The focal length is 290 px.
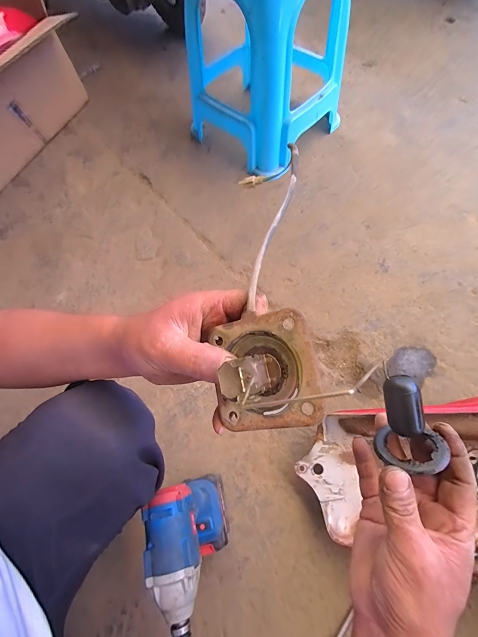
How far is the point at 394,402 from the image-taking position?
0.769ft

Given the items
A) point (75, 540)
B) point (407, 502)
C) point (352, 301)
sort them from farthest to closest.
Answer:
point (352, 301), point (75, 540), point (407, 502)

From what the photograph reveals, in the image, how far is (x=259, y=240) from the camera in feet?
2.744

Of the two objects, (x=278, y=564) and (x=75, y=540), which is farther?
(x=278, y=564)

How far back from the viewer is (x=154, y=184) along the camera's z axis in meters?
0.964

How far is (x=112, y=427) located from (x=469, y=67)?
66.72 inches

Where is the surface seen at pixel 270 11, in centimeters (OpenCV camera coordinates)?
(6.9, -67.8, 64.2)

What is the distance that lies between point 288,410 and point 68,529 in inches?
10.01

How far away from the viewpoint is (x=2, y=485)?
0.268 meters

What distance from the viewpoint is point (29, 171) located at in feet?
3.344

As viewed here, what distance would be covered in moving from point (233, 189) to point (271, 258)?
304 mm

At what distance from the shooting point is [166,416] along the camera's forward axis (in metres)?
0.661

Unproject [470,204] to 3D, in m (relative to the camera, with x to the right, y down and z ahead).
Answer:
(0.663, -0.326, 0.833)

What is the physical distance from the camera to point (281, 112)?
2.613 ft

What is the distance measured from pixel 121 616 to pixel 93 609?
56 millimetres

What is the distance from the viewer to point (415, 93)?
1.064 metres

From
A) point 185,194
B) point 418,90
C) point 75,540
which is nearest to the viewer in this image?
point 75,540

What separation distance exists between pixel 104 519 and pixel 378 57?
1702 millimetres

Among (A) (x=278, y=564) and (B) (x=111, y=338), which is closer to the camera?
(B) (x=111, y=338)

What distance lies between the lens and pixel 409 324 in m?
0.701

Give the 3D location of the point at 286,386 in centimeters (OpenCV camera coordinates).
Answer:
(3.2, 4.6, 19.6)

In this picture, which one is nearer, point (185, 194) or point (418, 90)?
point (185, 194)

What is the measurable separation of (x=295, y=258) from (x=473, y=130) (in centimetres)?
80.3
